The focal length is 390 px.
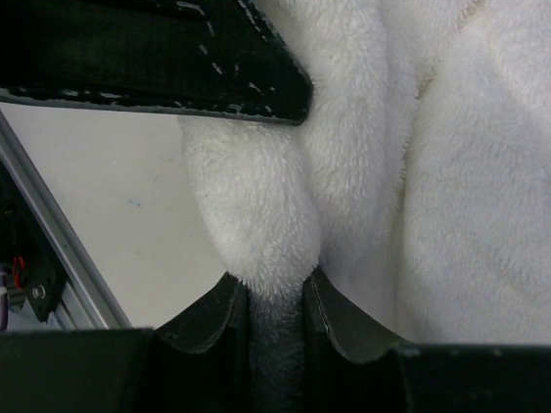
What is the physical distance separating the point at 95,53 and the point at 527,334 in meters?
0.145

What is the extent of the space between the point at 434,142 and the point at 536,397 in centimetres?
11.0

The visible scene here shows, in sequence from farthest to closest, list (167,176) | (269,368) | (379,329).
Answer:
(167,176) > (269,368) > (379,329)

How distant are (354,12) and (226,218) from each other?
7.0cm

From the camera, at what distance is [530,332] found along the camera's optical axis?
118 millimetres

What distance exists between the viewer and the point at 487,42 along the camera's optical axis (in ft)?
0.409

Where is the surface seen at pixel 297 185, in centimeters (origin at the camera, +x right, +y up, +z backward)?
(0.6, 0.6, -11.1)

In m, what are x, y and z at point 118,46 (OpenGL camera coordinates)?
(-0.035, 0.036, -0.088)

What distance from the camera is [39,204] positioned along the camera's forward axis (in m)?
0.377

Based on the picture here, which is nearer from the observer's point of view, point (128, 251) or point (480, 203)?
point (480, 203)

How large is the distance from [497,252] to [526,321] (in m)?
0.023

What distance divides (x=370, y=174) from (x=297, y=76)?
0.037 m

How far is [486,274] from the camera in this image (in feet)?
0.402

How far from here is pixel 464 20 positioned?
0.130 metres

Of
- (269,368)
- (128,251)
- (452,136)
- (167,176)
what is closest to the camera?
(269,368)

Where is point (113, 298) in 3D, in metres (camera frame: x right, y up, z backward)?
(-0.133, -0.075, -0.312)

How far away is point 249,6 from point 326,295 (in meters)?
0.075

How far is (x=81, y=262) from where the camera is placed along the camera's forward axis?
1.116 feet

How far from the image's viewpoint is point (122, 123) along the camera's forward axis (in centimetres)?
28.5

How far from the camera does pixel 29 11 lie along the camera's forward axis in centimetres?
8.0

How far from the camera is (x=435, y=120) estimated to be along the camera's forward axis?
0.423ft

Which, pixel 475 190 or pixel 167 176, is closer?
pixel 475 190
